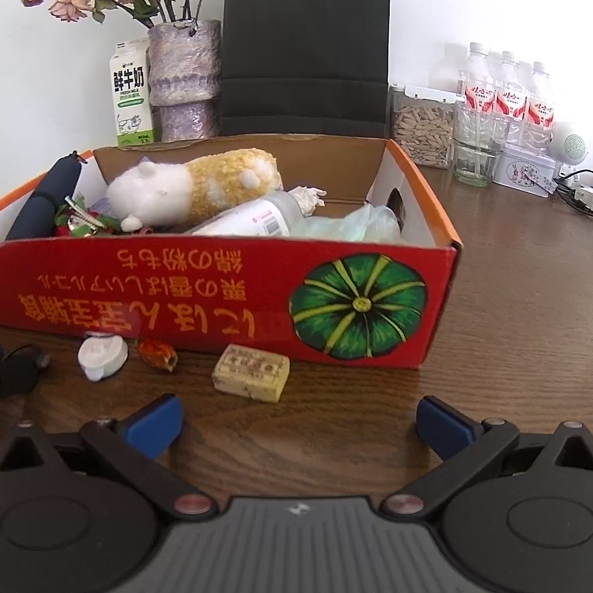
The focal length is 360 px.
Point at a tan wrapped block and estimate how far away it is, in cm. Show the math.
Location: (252, 372)
Opposite edges: (215, 365), (286, 381)
Size in the image = sqrt((286 - 215)^2 + (381 - 365)^2) = 73 px
Physical size ≈ 3.4 cm
Distance = focal length * physical size / size in the image = 360 * 3.4 / 73 = 16.8 cm
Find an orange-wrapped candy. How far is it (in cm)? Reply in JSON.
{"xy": [159, 355], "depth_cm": 16.8}
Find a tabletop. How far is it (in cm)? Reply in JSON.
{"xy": [543, 331], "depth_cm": 20.5}
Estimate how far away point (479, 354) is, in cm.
19.0
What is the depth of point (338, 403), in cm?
16.5
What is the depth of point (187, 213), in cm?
27.0
